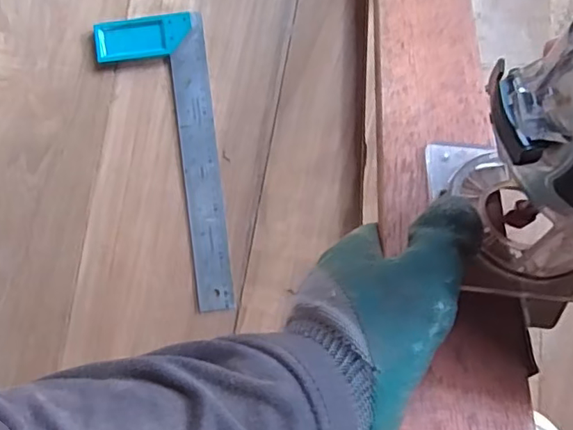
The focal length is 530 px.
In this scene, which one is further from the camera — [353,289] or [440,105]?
[440,105]

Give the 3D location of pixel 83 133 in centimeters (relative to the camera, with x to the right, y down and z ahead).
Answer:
(-21.5, -8.6, 53.6)

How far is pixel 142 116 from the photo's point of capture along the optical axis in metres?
0.54

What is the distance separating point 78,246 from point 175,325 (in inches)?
5.15

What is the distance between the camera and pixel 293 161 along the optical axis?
547 millimetres

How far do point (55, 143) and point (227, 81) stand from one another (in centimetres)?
19.4

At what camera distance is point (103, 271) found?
0.54 meters

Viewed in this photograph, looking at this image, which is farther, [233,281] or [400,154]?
[233,281]

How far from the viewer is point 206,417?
0.589ft

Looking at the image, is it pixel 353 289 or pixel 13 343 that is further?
pixel 13 343

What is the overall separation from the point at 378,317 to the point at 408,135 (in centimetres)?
13.2

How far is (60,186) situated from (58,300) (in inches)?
4.74

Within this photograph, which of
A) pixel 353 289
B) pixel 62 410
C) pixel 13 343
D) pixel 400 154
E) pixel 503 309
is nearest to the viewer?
pixel 62 410

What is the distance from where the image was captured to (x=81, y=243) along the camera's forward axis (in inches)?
21.07

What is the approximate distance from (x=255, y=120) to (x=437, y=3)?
0.22 metres

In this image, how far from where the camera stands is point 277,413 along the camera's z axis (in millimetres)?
192

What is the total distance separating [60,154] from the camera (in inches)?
21.09

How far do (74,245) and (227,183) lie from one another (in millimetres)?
174

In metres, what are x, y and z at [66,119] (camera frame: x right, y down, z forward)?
(-0.234, -0.102, 0.537)

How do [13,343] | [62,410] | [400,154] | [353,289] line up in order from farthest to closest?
[13,343], [400,154], [353,289], [62,410]

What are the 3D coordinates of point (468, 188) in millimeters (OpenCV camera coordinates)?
(96, -14, 297)

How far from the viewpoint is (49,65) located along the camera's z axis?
1.757 ft

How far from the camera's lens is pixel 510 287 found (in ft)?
0.89
